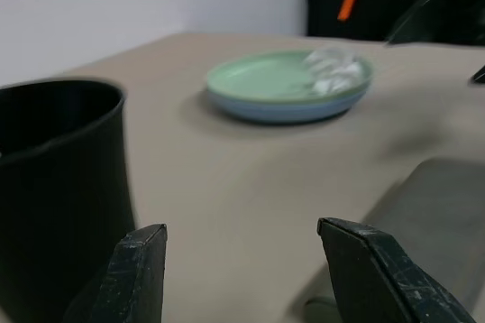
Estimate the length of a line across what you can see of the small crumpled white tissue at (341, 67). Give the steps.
Real size ~ 5.7 cm
Edge pixels: (312, 75), (360, 62)
Size in pixels = sqrt((360 - 312)**2 + (75 - 62)**2) = 50 px
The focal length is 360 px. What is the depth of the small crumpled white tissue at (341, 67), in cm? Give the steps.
Depth = focal length * real size / size in pixels = 360 * 5.7 / 50 = 41.0 cm
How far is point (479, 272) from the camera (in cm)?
17.0
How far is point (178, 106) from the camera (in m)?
0.432
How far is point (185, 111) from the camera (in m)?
0.416
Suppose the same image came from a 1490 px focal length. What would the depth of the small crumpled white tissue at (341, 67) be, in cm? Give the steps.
Depth = focal length * real size / size in pixels = 1490 * 5.7 / 50 = 169.9 cm
